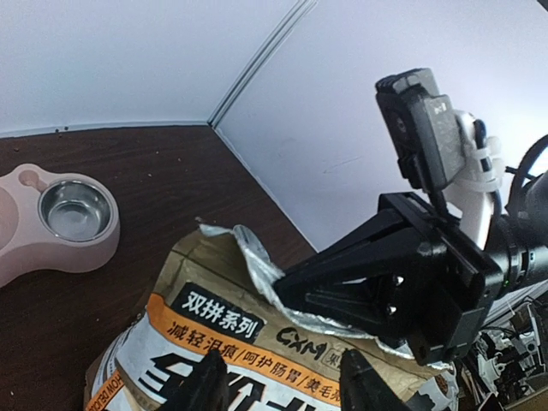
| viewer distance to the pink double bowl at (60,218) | 14 inches. |
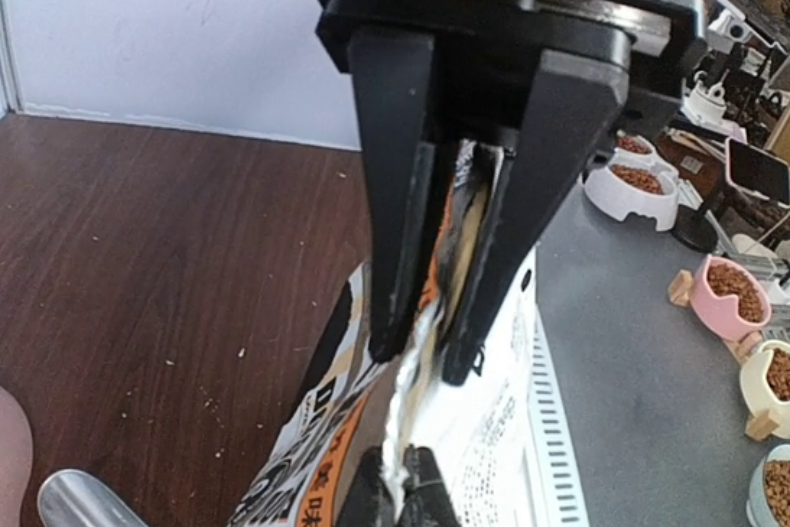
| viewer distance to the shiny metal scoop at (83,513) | 9 inches. |
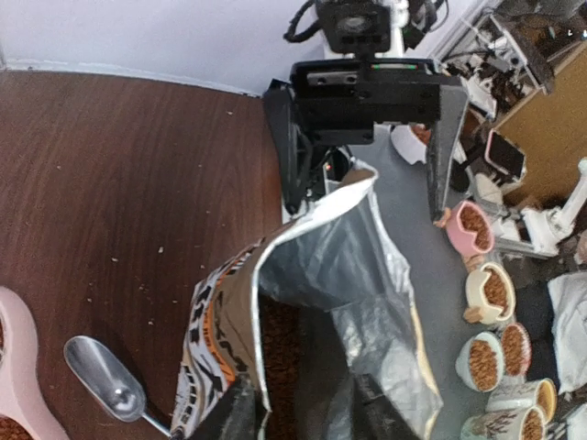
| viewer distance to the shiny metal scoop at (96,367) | 10 inches. |
